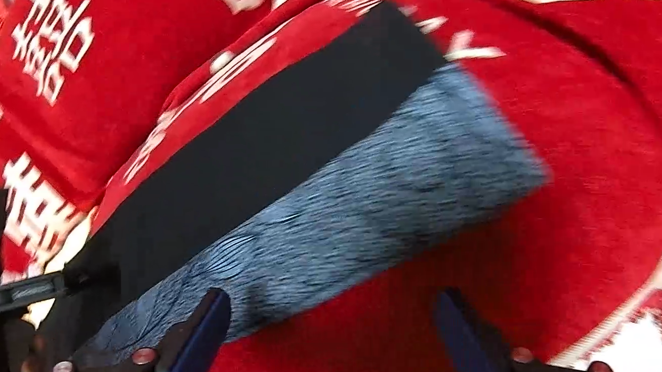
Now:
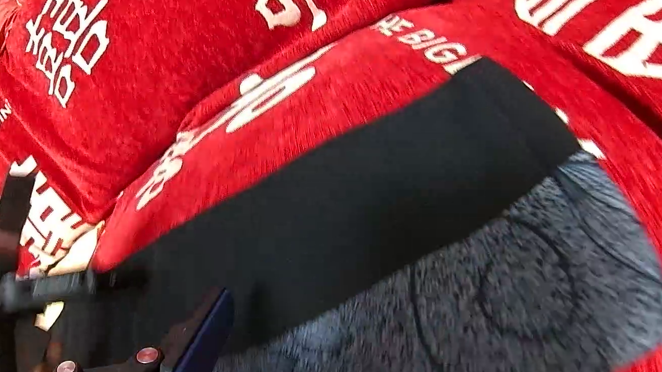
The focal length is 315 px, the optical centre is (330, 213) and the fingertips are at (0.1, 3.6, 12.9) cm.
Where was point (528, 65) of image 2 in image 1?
[441, 7]
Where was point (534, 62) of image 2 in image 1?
[448, 4]
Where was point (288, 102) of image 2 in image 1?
[250, 67]
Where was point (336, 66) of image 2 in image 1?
[290, 33]
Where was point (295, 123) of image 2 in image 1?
[254, 80]
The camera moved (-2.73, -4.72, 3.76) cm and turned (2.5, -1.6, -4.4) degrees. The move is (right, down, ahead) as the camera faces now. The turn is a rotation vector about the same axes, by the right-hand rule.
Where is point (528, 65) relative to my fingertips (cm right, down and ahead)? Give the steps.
Match in image 1: (441, 7)
Lens distortion: too large to triangulate
Depth ≈ 16.6 cm
Right of the camera ≈ 13.5 cm
Down from the camera ≈ -10.1 cm
Offset = (right, down, depth) - fingertips = (13.5, -10.1, 16.6) - (0.1, 3.6, 12.9) = (13.4, -13.7, 3.7) cm
If I closed now, would that point be between the fingertips? no
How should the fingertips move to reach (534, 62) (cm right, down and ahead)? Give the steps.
Match in image 1: (448, 4)
Lens distortion: too large to triangulate
Depth ≈ 16.8 cm
Right of the camera ≈ 14.3 cm
Down from the camera ≈ -10.6 cm
Offset = (right, down, depth) - fingertips = (14.3, -10.6, 16.8) - (0.1, 3.6, 12.9) = (14.2, -14.2, 3.9) cm
If I closed now, would that point be between the fingertips? no
